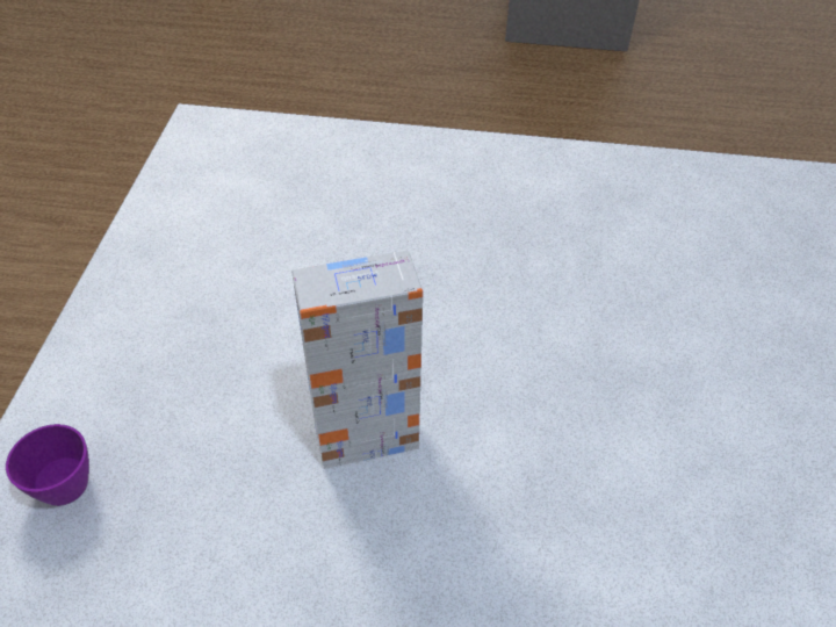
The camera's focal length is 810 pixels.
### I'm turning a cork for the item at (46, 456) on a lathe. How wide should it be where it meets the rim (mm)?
About 48 mm

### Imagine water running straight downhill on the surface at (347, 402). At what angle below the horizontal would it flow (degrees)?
About 90 degrees

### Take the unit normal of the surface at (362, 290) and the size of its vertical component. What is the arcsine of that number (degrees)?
About 90 degrees

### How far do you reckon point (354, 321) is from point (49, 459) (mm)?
About 265 mm

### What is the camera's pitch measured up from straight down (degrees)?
About 41 degrees

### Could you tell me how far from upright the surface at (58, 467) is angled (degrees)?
About 89 degrees

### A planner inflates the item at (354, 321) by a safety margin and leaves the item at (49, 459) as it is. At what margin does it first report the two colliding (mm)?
About 153 mm

